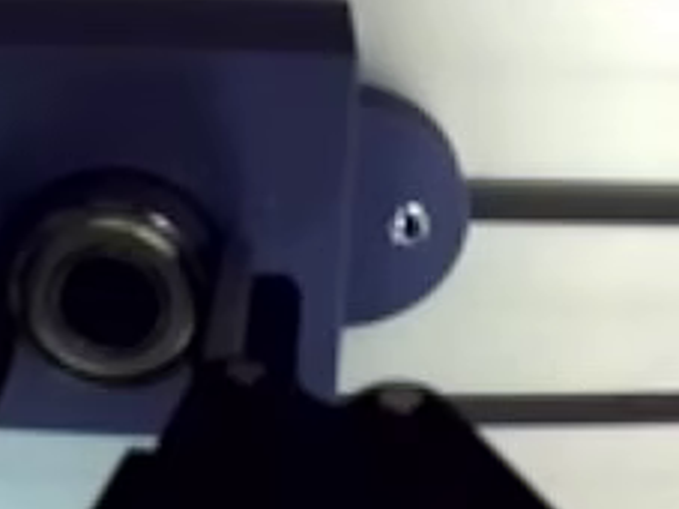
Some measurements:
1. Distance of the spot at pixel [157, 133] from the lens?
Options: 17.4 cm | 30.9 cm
17.4 cm
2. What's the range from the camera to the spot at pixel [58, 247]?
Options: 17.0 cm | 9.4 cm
17.0 cm
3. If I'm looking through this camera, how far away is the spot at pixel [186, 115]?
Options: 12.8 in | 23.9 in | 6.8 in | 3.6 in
6.8 in
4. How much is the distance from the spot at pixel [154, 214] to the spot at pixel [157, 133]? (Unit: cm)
1.3 cm
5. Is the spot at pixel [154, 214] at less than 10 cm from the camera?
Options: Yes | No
No
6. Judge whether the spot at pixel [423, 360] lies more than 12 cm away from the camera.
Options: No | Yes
Yes
